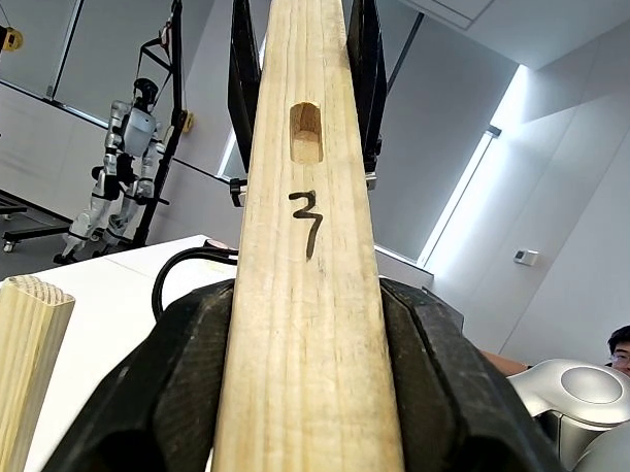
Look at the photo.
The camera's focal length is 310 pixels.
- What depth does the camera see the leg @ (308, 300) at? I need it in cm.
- 7.9 centimeters.
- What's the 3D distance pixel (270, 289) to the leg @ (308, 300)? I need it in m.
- 0.010 meters.
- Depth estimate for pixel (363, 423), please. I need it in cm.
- 6.4 centimeters.
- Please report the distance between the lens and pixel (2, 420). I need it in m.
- 0.167 meters.
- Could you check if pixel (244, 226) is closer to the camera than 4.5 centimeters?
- No.
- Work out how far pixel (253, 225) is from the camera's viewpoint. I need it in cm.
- 9.3 centimeters.
